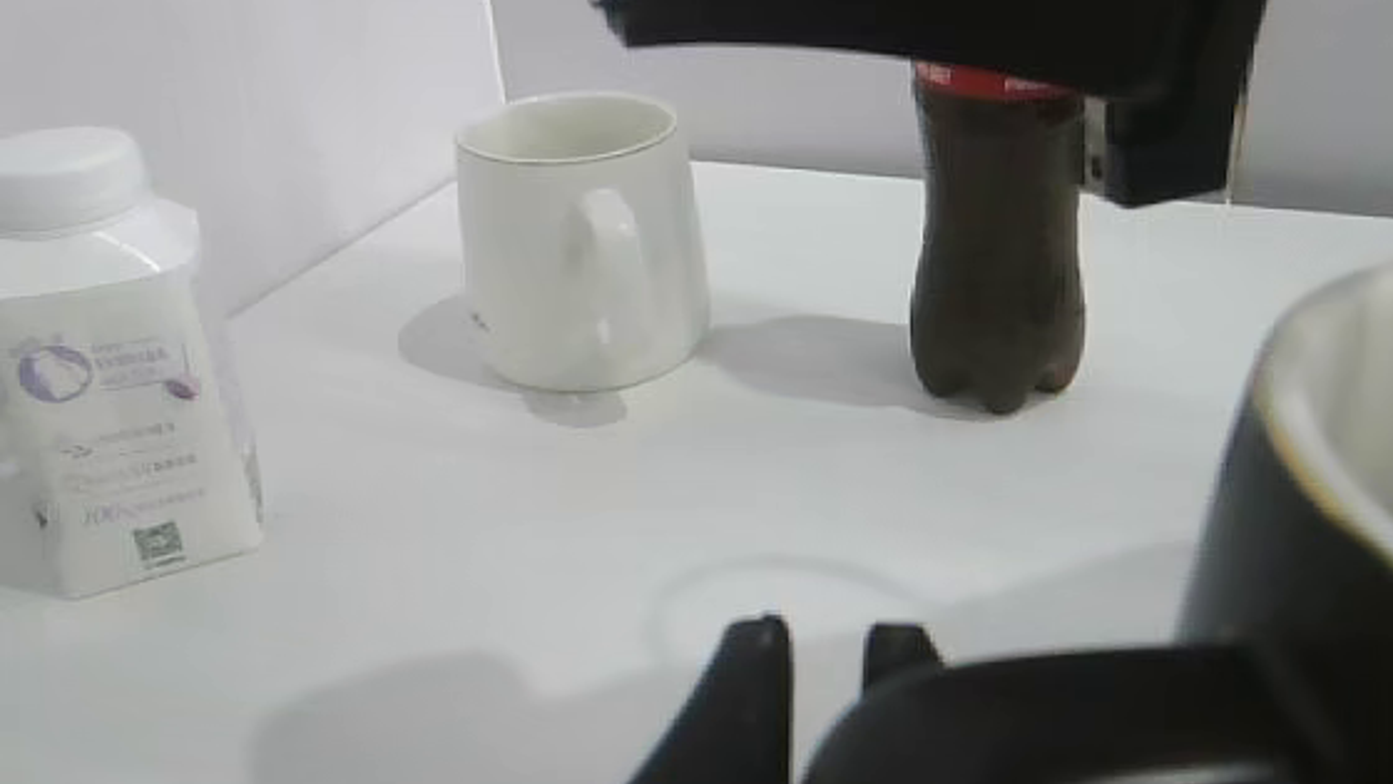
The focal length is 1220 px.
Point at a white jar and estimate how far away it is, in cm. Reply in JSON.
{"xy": [113, 359], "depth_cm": 32.6}
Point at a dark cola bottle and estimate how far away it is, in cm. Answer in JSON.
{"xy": [996, 237], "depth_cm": 39.6}
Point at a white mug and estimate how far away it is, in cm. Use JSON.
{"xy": [578, 237], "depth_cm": 41.2}
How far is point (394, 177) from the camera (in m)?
0.61
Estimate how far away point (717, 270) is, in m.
0.54
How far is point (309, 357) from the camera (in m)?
0.48
